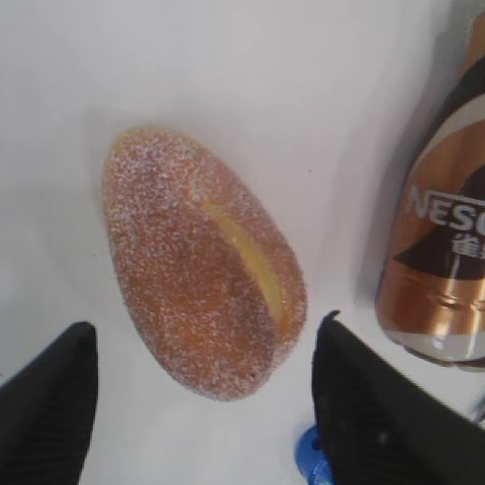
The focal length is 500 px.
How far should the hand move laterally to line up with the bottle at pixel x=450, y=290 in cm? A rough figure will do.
Close to 9 centimeters right.
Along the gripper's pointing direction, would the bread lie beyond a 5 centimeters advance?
no
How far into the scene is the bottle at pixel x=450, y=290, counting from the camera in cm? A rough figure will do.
Around 19 centimeters.
